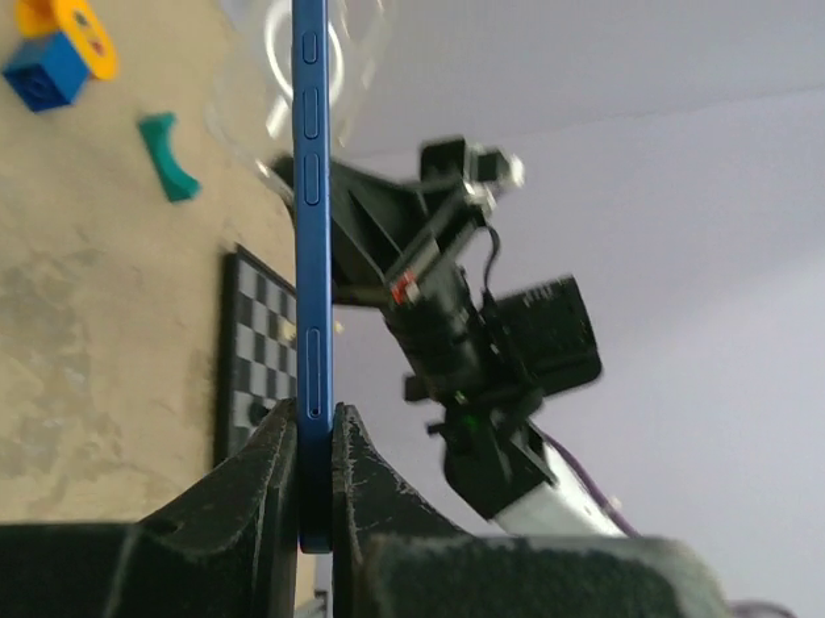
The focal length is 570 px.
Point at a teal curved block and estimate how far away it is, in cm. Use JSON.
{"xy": [178, 183], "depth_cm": 51.5}
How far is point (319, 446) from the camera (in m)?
0.119
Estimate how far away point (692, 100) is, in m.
0.865
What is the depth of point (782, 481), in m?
0.742
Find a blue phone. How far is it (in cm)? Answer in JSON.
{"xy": [313, 485], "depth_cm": 11.8}
